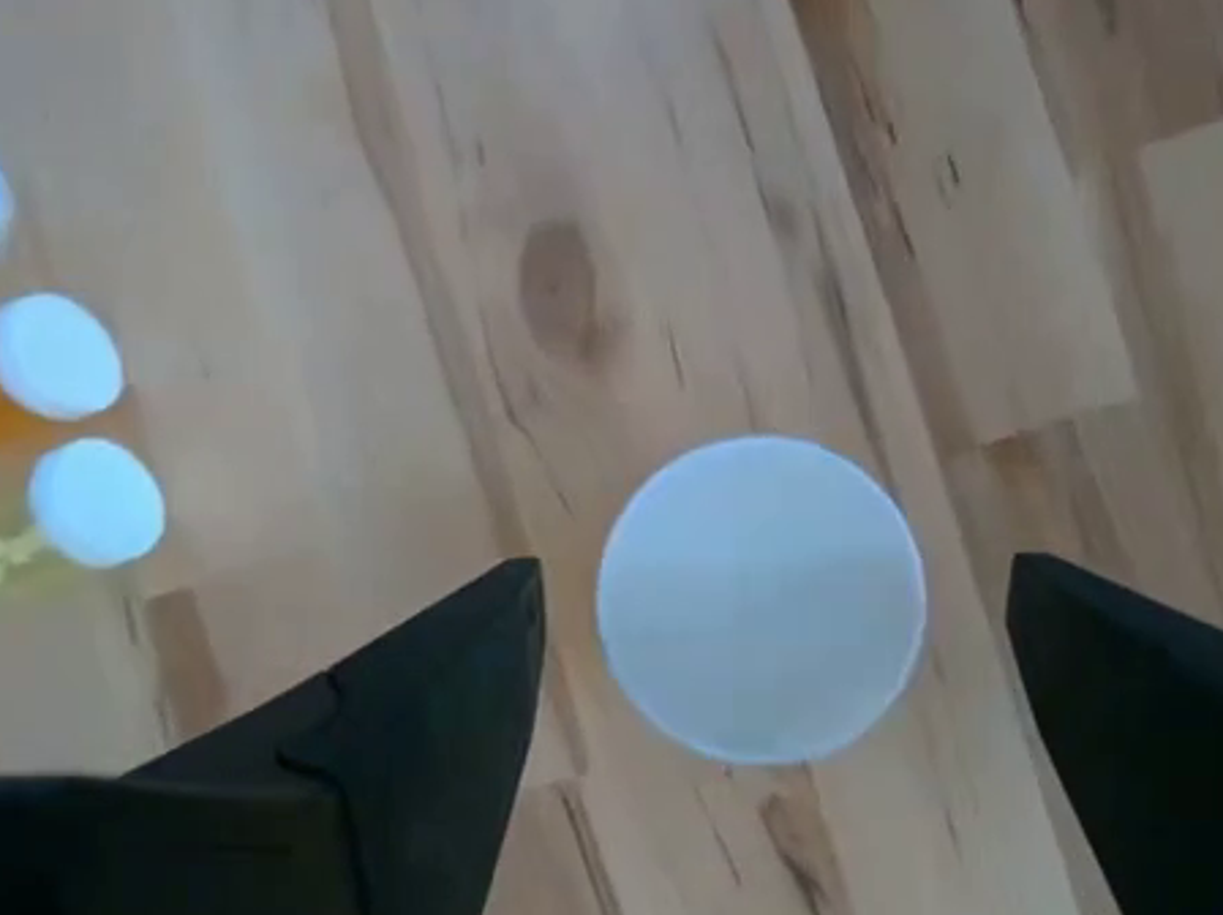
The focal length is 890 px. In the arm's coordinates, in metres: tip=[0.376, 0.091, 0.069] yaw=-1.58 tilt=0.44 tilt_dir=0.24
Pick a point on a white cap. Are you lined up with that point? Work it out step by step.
White cap: pixel (99, 516)
Where the gripper would land: (794, 586)
Error right in the image ≈ -0.143 m
Error up in the image ≈ 0.007 m
Image right, in the arm's axes = (cos(yaw), sin(yaw)) = (cos(-1.58), sin(-1.58)) = (-0.009, -1.000)
Image up, in the arm's axes = (-sin(yaw), cos(yaw)) = (1.000, -0.009)
Move = error right × image right + error up × image up = -0.143 × (-0.009, -1.000) + 0.007 × (1.000, -0.009) = (0.008, 0.143) m
New position = tip + move = (0.376, 0.091) + (0.008, 0.143) = (0.384, 0.234) m
Distance to move = √(0.008² + 0.143²) = 0.143 m
Lined up (within 0.02 m)? 0.143 ≥ 0.02, so no
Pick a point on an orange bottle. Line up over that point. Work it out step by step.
Orange bottle: pixel (25, 374)
Where the gripper would land: (794, 586)
Error right in the image ≈ -0.154 m
Error up in the image ≈ 0.036 m
Image right, in the arm's axes = (cos(yaw), sin(yaw)) = (cos(-1.58), sin(-1.58)) = (-0.009, -1.000)
Image up, in the arm's axes = (-sin(yaw), cos(yaw)) = (1.000, -0.009)
Move = error right × image right + error up × image up = -0.154 × (-0.009, -1.000) + 0.036 × (1.000, -0.009) = (0.037, 0.154) m
New position = tip + move = (0.376, 0.091) + (0.037, 0.154) = (0.413, 0.245) m
Distance to move = √(0.037² + 0.154²) = 0.158 m
Lined up to begin with (within 0.02 m)? 0.158 ≥ 0.02, so no
